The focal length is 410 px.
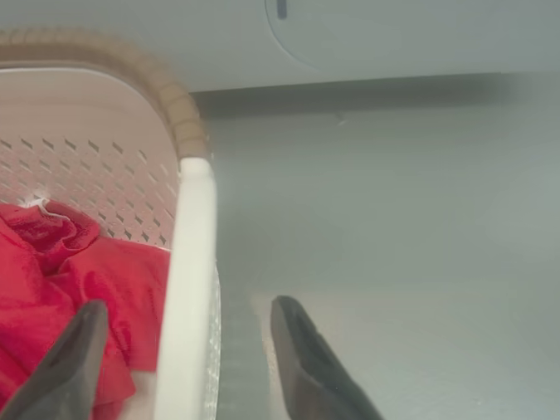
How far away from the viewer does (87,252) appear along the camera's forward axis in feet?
0.66

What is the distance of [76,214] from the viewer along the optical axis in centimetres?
20.6

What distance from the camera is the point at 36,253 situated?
7.44 inches

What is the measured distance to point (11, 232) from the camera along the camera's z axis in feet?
0.59

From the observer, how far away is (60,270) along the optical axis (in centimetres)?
19.6
